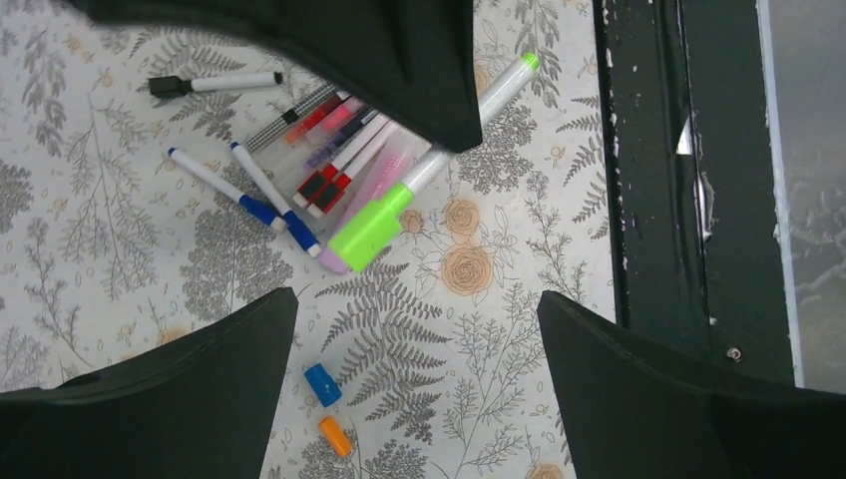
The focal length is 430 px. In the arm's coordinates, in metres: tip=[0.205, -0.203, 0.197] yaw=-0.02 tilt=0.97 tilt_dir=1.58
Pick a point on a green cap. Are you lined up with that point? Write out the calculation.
Green cap: pixel (362, 239)
Going straight down, the gripper lands at: (431, 292)
Error right in the picture ≈ -0.020 m
Error up in the picture ≈ 0.021 m
Picture right, in the arm's axes = (cos(yaw), sin(yaw)) = (cos(-0.02), sin(-0.02)) = (1.000, -0.020)
Picture up, in the arm's axes = (-sin(yaw), cos(yaw)) = (0.020, 1.000)
Move = error right * picture right + error up * picture up = -0.020 * (1.000, -0.020) + 0.021 * (0.020, 1.000) = (-0.020, 0.021) m
Target = tip + move = (0.205, -0.203) + (-0.020, 0.021) = (0.185, -0.182) m
Length of the move = sqrt((-0.020)^2 + 0.021^2) = 0.029 m
Lined up (within 0.02 m)? 0.029 >= 0.02, so no
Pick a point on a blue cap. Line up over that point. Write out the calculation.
Blue cap: pixel (318, 378)
Going straight down, the gripper lands at: (431, 292)
Error right in the picture ≈ -0.085 m
Error up in the picture ≈ -0.066 m
Picture right, in the arm's axes = (cos(yaw), sin(yaw)) = (cos(-0.02), sin(-0.02)) = (1.000, -0.020)
Picture up, in the arm's axes = (-sin(yaw), cos(yaw)) = (0.020, 1.000)
Move = error right * picture right + error up * picture up = -0.085 * (1.000, -0.020) + (-0.066) * (0.020, 1.000) = (-0.086, -0.064) m
Target = tip + move = (0.205, -0.203) + (-0.086, -0.064) = (0.119, -0.267) m
Length of the move = sqrt((-0.086)^2 + (-0.064)^2) = 0.107 m
Lined up before the move (within 0.02 m)? 0.107 >= 0.02, so no
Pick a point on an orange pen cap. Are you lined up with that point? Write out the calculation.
Orange pen cap: pixel (330, 428)
Going straight down, the gripper lands at: (431, 292)
Error right in the picture ≈ -0.077 m
Error up in the picture ≈ -0.104 m
Picture right, in the arm's axes = (cos(yaw), sin(yaw)) = (cos(-0.02), sin(-0.02)) = (1.000, -0.020)
Picture up, in the arm's axes = (-sin(yaw), cos(yaw)) = (0.020, 1.000)
Move = error right * picture right + error up * picture up = -0.077 * (1.000, -0.020) + (-0.104) * (0.020, 1.000) = (-0.079, -0.102) m
Target = tip + move = (0.205, -0.203) + (-0.079, -0.102) = (0.126, -0.305) m
Length of the move = sqrt((-0.079)^2 + (-0.102)^2) = 0.129 m
Lined up (within 0.02 m)? 0.129 >= 0.02, so no
